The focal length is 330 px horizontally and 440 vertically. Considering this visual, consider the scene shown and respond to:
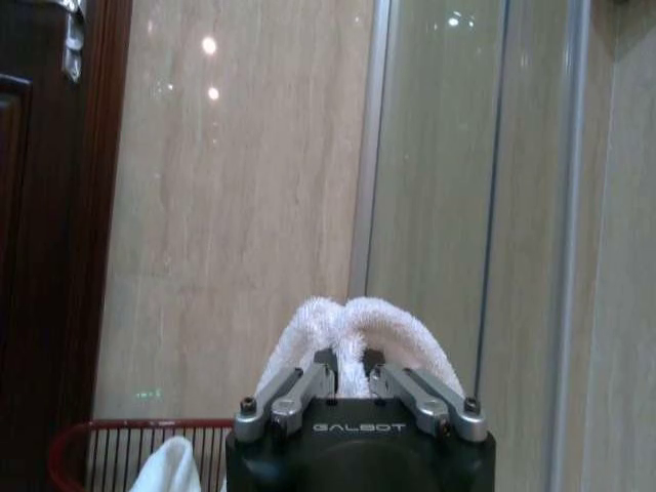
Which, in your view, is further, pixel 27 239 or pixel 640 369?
pixel 640 369

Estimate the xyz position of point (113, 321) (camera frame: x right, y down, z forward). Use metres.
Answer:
(-0.431, 0.100, 0.654)

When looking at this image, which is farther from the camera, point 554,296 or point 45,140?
point 45,140

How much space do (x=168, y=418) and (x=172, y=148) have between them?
411mm

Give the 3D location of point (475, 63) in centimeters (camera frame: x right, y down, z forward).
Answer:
(23.6, -23.4, 54.0)

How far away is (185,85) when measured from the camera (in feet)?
2.26

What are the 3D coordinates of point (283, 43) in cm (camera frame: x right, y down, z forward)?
(-10.8, -35.6, 74.8)

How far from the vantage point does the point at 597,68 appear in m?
1.08

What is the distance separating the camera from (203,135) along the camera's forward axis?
0.70m

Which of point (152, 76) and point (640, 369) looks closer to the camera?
point (152, 76)

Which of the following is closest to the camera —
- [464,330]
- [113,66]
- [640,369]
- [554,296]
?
[554,296]

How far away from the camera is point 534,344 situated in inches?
16.25

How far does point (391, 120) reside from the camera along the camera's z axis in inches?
29.64

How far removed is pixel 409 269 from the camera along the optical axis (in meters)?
0.64

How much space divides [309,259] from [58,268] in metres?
0.54

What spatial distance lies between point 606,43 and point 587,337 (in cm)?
72.2

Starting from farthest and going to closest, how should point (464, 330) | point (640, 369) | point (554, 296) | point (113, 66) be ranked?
point (640, 369)
point (113, 66)
point (464, 330)
point (554, 296)

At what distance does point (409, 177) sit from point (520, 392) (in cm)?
35.9

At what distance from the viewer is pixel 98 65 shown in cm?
62.5

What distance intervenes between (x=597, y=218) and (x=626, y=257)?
0.13m

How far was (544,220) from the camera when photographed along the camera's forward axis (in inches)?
16.54

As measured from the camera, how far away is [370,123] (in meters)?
0.79

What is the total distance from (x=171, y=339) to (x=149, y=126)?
33.0 centimetres
